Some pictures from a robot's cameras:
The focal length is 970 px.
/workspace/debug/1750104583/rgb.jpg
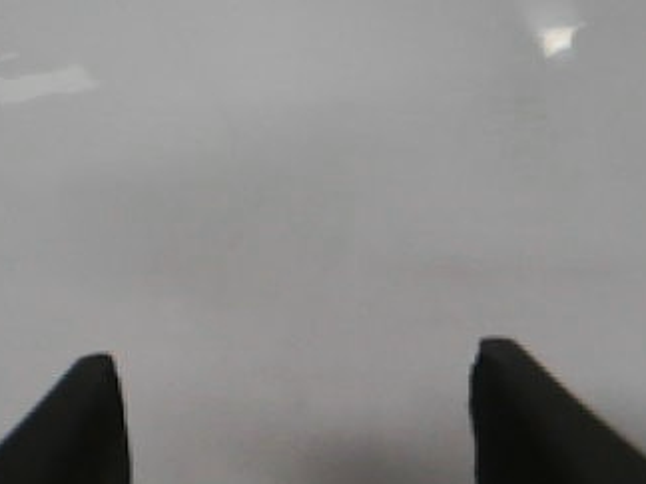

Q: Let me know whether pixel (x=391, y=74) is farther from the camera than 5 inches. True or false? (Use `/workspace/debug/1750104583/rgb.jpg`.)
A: True
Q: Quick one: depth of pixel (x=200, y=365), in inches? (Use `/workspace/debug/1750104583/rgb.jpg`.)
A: 8.1 inches
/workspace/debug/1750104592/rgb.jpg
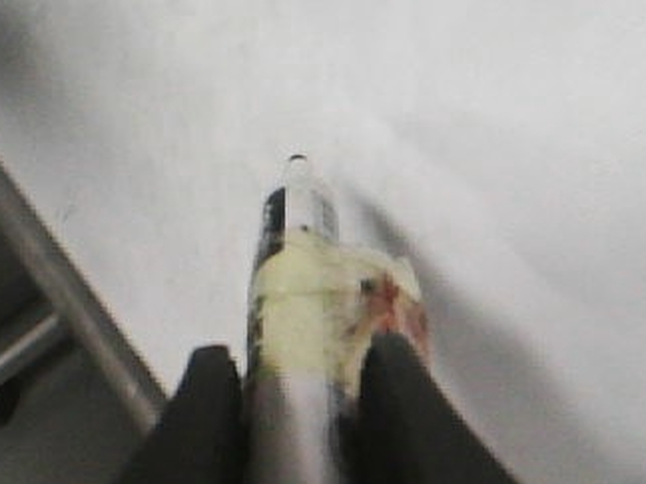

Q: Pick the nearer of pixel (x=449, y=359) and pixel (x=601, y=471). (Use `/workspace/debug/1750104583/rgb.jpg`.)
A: Pixel (x=601, y=471)
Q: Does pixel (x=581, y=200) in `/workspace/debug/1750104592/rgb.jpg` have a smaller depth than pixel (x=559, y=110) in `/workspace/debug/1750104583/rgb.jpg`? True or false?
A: False
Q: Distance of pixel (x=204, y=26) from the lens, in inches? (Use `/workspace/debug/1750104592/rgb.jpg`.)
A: 11.4 inches
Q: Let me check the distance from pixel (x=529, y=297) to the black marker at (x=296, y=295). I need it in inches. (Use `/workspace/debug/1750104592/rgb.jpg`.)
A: 3.8 inches
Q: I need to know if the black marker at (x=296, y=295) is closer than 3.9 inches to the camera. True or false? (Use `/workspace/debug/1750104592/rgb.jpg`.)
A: False
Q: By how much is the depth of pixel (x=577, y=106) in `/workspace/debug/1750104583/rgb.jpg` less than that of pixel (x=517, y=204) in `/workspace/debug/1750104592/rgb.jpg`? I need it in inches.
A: 2.0 inches
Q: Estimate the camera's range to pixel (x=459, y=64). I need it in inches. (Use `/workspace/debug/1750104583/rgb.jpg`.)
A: 6.7 inches
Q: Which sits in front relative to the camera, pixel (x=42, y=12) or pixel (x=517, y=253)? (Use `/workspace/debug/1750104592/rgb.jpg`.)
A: Pixel (x=517, y=253)
